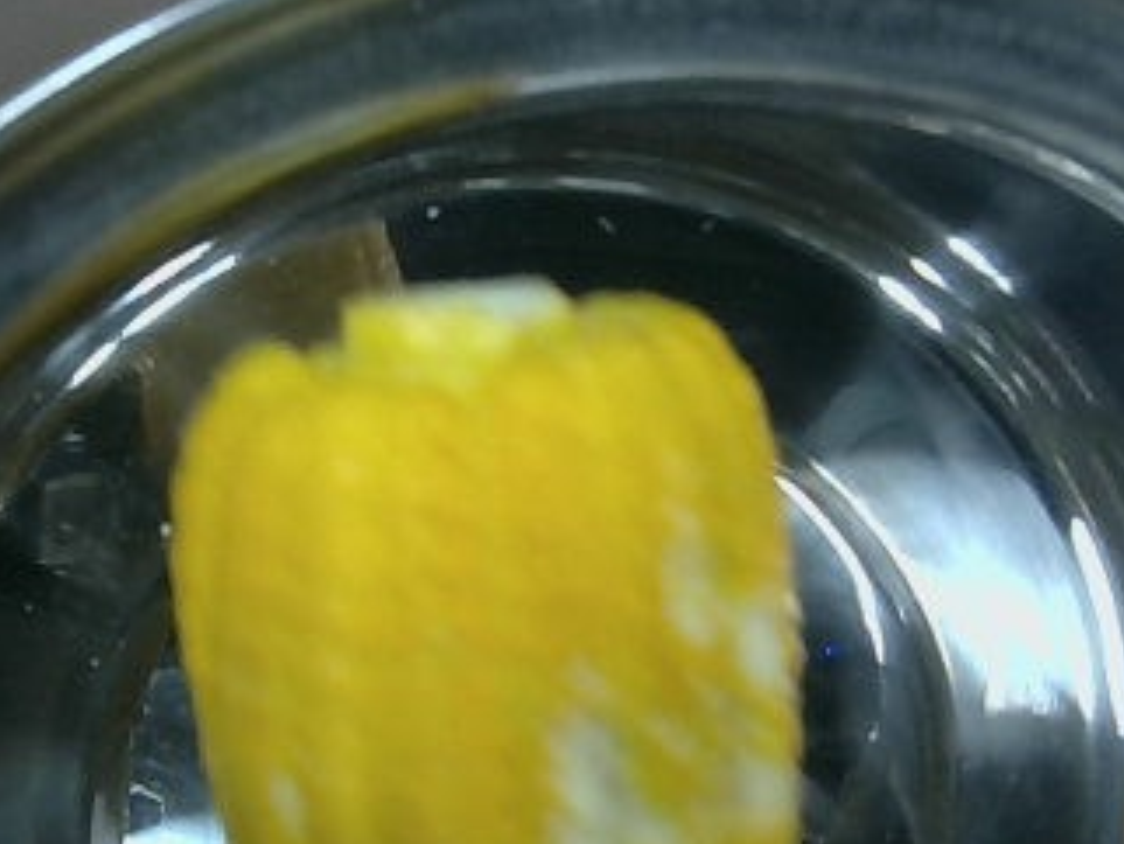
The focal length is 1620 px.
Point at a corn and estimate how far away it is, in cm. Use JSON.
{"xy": [488, 590], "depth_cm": 13.7}
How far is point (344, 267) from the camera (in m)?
0.199
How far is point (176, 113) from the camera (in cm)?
15.0
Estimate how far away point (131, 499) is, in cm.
23.1
